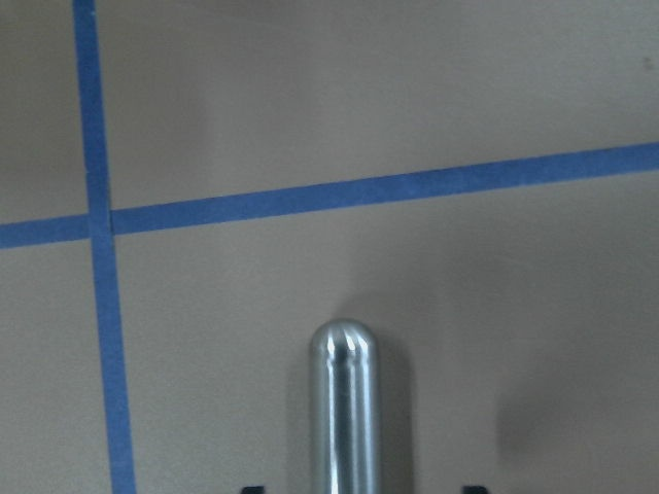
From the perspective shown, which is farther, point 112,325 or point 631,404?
point 112,325

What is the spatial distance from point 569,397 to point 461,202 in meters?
0.078

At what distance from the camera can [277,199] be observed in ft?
0.590

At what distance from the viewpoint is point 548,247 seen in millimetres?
168

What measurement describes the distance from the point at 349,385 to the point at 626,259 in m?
0.105

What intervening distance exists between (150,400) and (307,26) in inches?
6.09

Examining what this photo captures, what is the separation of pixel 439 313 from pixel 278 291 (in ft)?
0.194

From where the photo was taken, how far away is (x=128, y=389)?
0.611 ft

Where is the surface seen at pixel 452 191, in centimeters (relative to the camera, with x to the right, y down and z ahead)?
(4.4, -2.1, 17.2)

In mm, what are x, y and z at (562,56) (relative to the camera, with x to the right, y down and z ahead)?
(82, -68, 168)

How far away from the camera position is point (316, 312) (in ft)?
0.580

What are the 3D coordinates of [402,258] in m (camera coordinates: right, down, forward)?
(0.026, 0.003, 0.174)

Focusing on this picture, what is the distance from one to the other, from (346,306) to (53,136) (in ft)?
0.445

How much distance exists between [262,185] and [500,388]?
11.4 centimetres

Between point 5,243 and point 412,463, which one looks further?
point 5,243

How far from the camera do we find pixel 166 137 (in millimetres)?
186

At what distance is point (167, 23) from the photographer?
186 millimetres

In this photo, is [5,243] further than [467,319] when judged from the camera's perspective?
Yes

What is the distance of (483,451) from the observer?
170mm

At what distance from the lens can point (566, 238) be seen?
16.7 cm

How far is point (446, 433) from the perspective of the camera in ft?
0.562
